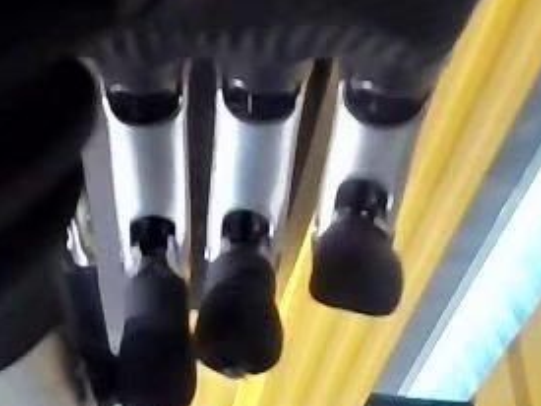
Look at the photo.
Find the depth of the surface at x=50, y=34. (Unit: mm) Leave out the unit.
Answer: 65
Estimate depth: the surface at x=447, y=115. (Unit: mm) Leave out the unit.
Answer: 214
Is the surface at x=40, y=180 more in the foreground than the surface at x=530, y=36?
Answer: yes
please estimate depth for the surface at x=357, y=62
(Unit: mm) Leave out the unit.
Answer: 104
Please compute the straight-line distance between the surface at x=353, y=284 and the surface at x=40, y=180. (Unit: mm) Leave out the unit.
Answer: 65
